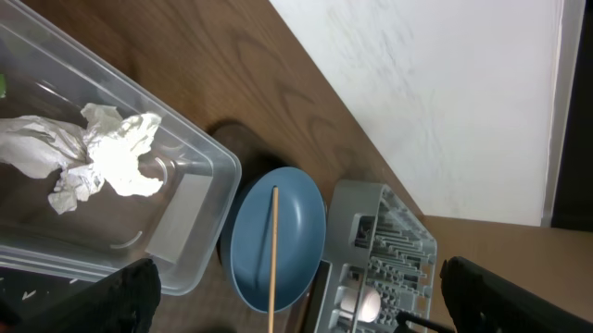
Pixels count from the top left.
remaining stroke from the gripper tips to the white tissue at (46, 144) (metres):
0.136
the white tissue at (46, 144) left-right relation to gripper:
left
